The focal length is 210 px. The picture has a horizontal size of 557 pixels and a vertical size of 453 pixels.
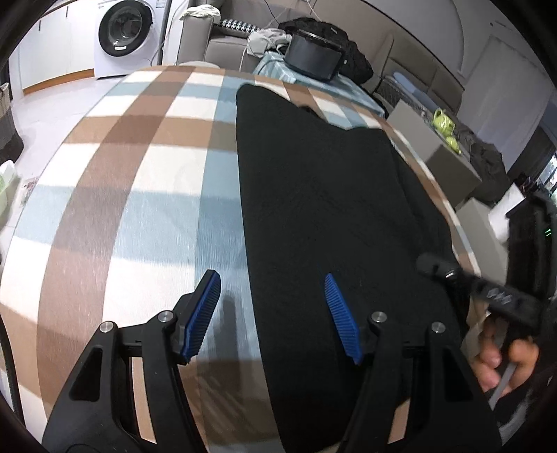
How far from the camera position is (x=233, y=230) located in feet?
0.565

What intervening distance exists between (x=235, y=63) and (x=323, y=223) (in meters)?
1.493

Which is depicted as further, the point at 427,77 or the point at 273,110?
the point at 427,77

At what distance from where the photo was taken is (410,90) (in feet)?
5.830

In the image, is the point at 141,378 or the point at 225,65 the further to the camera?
the point at 225,65

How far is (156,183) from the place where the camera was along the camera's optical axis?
175 millimetres

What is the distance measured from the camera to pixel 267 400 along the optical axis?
103mm

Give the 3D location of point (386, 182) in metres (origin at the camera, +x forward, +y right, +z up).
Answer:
(0.231, 0.141, 0.044)

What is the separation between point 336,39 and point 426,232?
1.739 metres

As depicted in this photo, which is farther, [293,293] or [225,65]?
[225,65]

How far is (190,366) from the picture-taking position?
105 mm

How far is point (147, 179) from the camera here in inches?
6.86

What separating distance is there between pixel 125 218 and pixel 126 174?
0.169ft

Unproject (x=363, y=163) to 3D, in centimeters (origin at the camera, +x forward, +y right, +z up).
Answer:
(24.3, 11.5, 6.9)

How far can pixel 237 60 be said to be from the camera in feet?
3.826

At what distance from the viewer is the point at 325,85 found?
2.842 feet

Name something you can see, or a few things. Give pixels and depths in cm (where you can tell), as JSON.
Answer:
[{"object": "black bin", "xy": [313, 59], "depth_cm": 77.5}, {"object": "washing machine", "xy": [122, 31]}, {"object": "checked tablecloth", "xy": [139, 181], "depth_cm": 17.1}, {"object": "black garment", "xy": [327, 194], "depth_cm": 19.3}]

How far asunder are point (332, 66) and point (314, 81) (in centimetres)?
12.9
